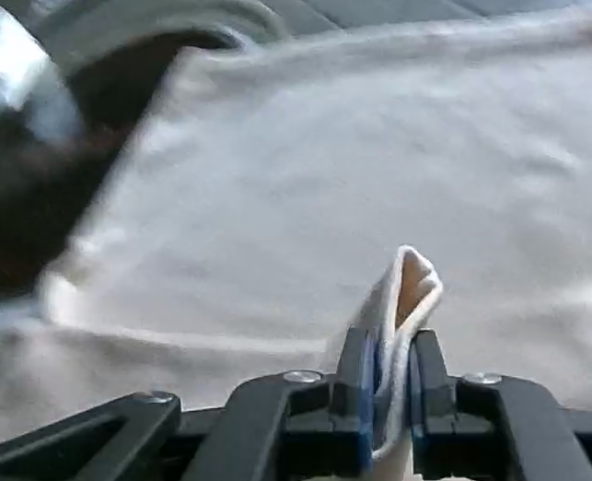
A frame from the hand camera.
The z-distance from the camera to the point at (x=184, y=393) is 9.2 in.
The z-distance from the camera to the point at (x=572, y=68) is 10.3 in.
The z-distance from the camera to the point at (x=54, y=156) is 16.8 in.
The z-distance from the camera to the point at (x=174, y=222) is 12.2 in.
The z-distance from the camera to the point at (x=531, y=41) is 11.3 in.
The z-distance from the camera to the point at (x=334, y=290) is 9.5 in.
